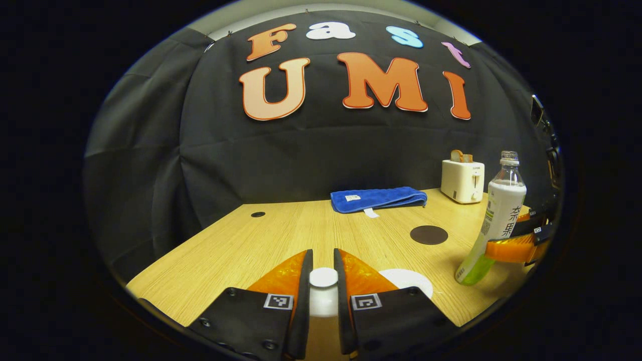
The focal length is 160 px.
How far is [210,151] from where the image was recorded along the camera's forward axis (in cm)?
57.4

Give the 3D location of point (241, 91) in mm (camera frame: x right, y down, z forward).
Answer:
(-350, -459, 527)

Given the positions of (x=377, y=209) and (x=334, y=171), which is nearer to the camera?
(x=377, y=209)

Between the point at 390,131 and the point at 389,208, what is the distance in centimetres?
33.4

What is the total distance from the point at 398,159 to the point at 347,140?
22.6cm

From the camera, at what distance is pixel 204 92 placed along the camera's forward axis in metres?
0.48

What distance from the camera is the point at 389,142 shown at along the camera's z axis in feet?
1.88

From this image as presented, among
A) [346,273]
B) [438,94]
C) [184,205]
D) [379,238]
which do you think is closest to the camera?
[346,273]

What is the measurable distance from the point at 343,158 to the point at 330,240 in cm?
37.4

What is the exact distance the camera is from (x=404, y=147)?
22.26 inches

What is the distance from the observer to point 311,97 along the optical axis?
1.791 ft

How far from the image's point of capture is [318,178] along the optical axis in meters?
0.66

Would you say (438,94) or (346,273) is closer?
(346,273)

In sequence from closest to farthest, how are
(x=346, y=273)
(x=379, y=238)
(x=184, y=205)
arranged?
1. (x=346, y=273)
2. (x=379, y=238)
3. (x=184, y=205)

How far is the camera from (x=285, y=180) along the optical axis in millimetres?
664

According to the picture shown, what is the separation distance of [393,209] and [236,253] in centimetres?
50.3

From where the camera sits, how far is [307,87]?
53.1 centimetres

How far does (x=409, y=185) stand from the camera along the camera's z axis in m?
0.63

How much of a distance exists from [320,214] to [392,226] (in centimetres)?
25.9

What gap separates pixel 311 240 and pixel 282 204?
345 millimetres

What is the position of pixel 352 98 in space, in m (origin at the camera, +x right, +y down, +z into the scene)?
(0.124, -0.377, 0.534)

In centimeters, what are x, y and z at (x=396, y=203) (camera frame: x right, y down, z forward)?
(27.1, 7.9, 52.7)

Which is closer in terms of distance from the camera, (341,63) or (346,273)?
(346,273)
